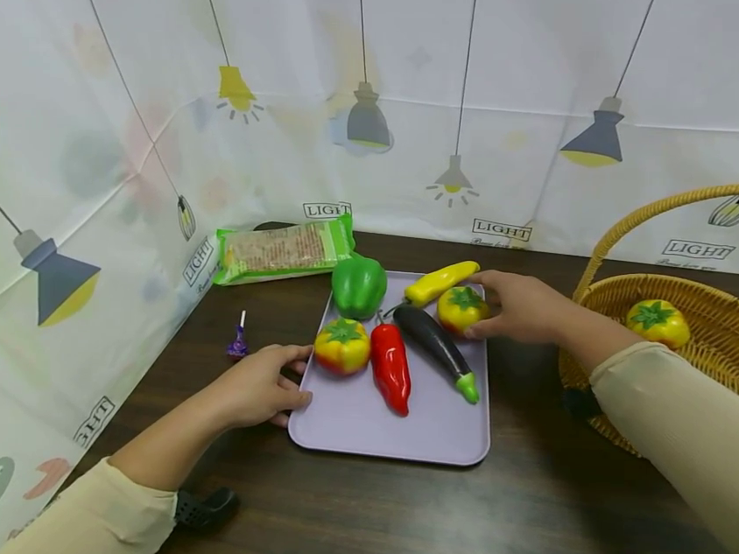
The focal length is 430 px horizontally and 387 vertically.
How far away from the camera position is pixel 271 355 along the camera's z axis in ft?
1.550

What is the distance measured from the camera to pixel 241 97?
62.3 centimetres

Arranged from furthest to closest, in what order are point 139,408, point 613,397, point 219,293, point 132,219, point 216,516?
point 219,293, point 139,408, point 132,219, point 216,516, point 613,397

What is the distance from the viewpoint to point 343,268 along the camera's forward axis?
57.4 cm

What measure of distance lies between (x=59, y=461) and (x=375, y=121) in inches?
22.38

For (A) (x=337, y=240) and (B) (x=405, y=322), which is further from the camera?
(A) (x=337, y=240)

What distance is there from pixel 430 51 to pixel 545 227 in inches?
12.56

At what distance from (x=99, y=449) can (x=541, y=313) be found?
502mm

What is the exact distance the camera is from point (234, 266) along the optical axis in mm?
661

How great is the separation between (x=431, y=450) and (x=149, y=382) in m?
0.354

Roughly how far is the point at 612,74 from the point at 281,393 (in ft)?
1.699

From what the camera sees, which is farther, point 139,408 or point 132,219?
point 139,408

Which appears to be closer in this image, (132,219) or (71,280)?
(71,280)

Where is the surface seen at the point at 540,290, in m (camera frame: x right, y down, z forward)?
(0.170, 0.015, 0.417)

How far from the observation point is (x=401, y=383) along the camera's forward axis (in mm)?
480

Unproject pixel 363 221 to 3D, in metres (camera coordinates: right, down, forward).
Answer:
(-0.009, -0.104, 0.745)

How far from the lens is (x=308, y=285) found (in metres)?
0.678

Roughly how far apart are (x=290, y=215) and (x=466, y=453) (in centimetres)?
51.8

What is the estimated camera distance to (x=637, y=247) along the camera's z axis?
2.075 feet

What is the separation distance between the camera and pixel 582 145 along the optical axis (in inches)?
20.78

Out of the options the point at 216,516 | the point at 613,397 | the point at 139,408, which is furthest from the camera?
the point at 139,408

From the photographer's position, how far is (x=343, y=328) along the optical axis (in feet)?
1.662

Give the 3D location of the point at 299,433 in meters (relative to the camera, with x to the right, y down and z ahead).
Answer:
(-0.075, 0.188, 0.464)
